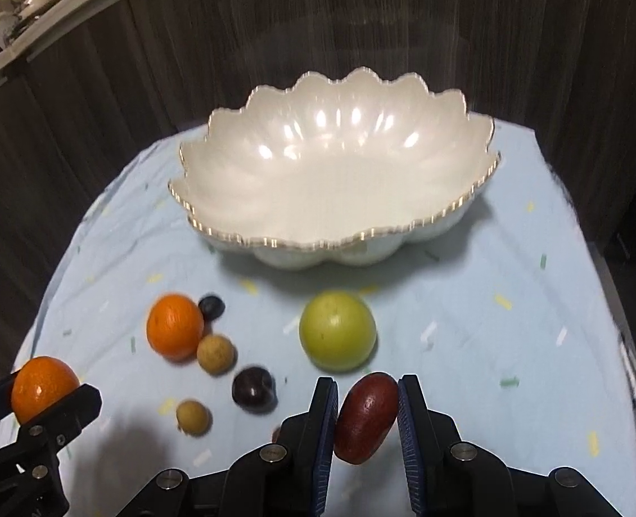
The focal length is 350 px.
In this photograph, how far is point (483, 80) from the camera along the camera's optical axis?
0.49 meters

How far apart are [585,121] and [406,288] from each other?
0.57m

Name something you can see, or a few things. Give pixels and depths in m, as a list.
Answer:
- red oval fruit (365,418): 0.104 m
- bowl (226,238): 0.229 m
- apple (337,339): 0.192 m

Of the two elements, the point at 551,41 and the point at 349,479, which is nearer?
the point at 349,479

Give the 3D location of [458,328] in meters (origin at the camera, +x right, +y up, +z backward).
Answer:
(0.094, -0.046, -0.216)

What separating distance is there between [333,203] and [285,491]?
0.27m

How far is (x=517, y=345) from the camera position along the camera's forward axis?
0.20 meters

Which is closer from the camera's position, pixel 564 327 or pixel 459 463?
pixel 459 463

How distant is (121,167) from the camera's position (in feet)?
2.45

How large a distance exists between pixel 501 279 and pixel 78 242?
0.45 meters

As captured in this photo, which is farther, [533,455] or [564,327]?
[564,327]

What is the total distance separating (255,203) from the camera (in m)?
0.33

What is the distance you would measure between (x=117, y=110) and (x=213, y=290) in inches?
23.91

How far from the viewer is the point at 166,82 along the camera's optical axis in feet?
1.87

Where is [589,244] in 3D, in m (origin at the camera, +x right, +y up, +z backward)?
(0.702, 0.058, -0.709)

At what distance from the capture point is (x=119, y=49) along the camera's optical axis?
0.51 m

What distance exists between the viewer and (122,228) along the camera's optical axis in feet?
1.17

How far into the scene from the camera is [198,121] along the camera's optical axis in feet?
2.10
